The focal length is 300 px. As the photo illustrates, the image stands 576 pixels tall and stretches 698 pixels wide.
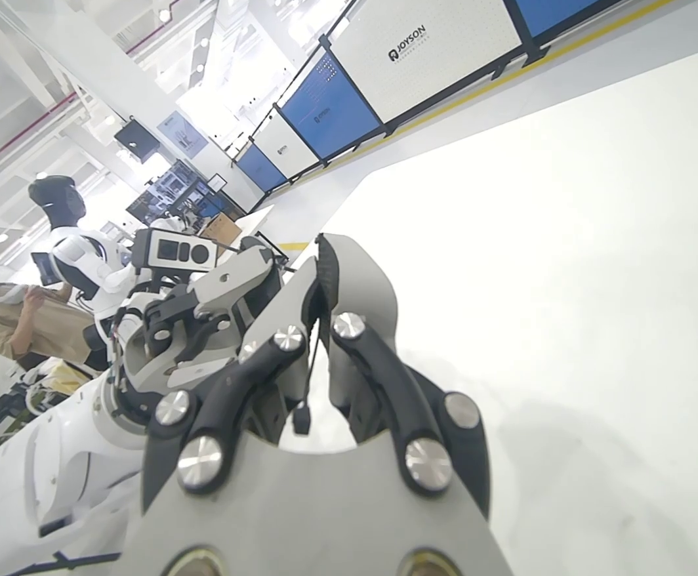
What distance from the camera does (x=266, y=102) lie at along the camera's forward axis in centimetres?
477.2

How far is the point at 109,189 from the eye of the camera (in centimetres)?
437.5

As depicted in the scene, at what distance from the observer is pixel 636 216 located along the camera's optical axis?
0.22 metres

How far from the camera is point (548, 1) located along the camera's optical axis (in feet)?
4.94

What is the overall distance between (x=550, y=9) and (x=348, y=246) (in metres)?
2.40

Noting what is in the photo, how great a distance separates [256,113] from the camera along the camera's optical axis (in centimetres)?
480.9

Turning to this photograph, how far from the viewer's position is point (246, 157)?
423.5 centimetres

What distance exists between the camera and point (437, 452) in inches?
2.52

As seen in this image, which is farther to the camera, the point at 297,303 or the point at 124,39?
the point at 124,39

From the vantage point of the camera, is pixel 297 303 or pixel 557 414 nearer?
pixel 297 303

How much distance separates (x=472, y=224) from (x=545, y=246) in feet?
0.31

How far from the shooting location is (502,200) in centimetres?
32.9

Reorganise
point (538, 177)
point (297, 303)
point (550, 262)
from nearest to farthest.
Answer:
1. point (297, 303)
2. point (550, 262)
3. point (538, 177)

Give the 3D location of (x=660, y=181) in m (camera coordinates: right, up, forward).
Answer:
(0.239, 0.083, 0.225)

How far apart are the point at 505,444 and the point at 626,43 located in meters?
2.13

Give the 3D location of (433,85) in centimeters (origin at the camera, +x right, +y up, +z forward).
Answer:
(67.6, 162.4, 217.9)

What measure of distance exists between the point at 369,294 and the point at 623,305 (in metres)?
0.20
